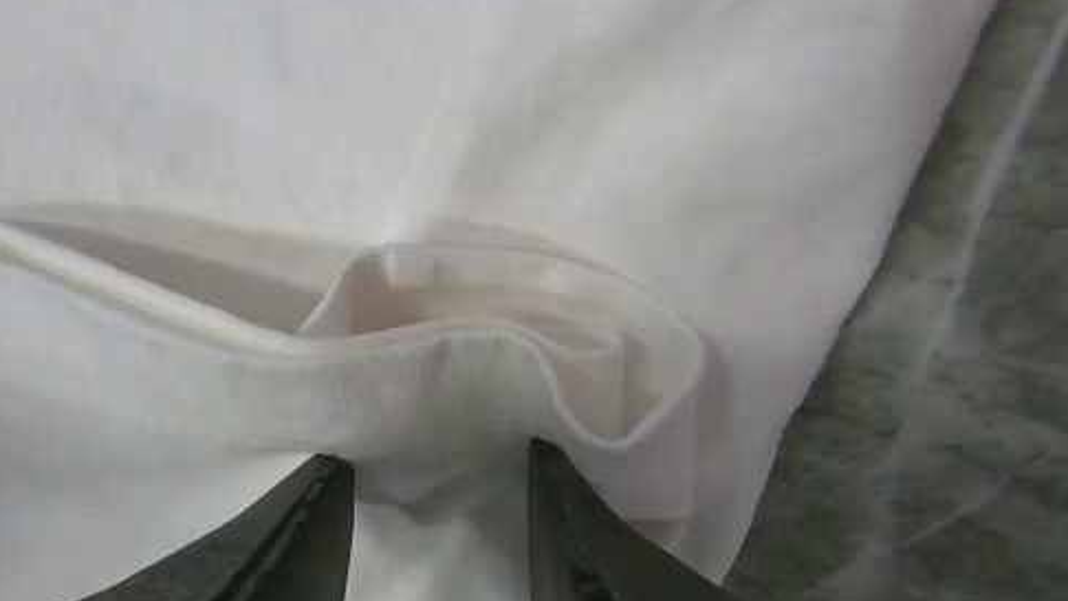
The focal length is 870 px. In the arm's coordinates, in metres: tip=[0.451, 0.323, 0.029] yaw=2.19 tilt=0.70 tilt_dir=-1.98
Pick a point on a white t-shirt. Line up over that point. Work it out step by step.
White t-shirt: pixel (408, 56)
Going straight down, the gripper lands at: (438, 466)
Error right in the picture ≈ -0.007 m
Error up in the picture ≈ 0.066 m
Picture right, in the arm's axes = (cos(yaw), sin(yaw)) = (cos(2.19), sin(2.19)) = (-0.580, 0.814)
Picture up, in the arm's axes = (-sin(yaw), cos(yaw)) = (-0.814, -0.580)
Move = error right × picture right + error up × picture up = -0.007 × (-0.580, 0.814) + 0.066 × (-0.814, -0.580) = (-0.050, -0.044) m
New position = tip + move = (0.451, 0.323) + (-0.050, -0.044) = (0.401, 0.279) m
Distance to move = √((-0.050)² + (-0.044)²) = 0.067 m
Lined up before the move (within 0.02 m)? 0.067 ≥ 0.02, so no
